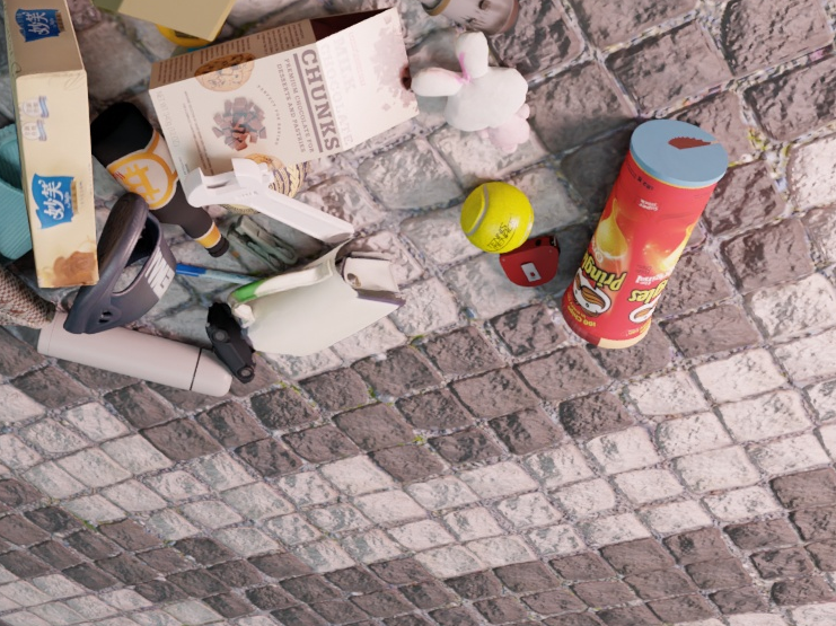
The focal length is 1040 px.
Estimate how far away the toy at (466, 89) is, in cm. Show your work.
Edge pixels: (430, 66), (510, 153)
Physical size across the view ≈ 10.0 cm
Apparent size = √((510 - 430)² + (153 - 66)²) = 118 px
Depth = focal length · physical size / apparent size = 1040 · 10.0 / 118 = 88.1 cm
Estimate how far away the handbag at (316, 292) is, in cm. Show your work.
Edge pixels: (243, 334), (391, 271)
Physical size across the view ≈ 16.0 cm
Apparent size = √((391 - 243)² + (334 - 271)²) = 161 px
Depth = focal length · physical size / apparent size = 1040 · 16.0 / 161 = 103.4 cm
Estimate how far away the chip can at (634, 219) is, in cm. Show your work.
Edge pixels: (692, 125), (586, 342)
Physical size across the view ≈ 21.9 cm
Apparent size = √((692 - 586)² + (342 - 125)²) = 242 px
Depth = focal length · physical size / apparent size = 1040 · 21.9 / 242 = 94.1 cm
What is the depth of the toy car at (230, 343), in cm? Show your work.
Edge pixels: (209, 306), (250, 381)
Physical size across the view ≈ 9.6 cm
Apparent size = √((250 - 209)² + (381 - 306)²) = 85 px
Depth = focal length · physical size / apparent size = 1040 · 9.6 / 85 = 117.5 cm
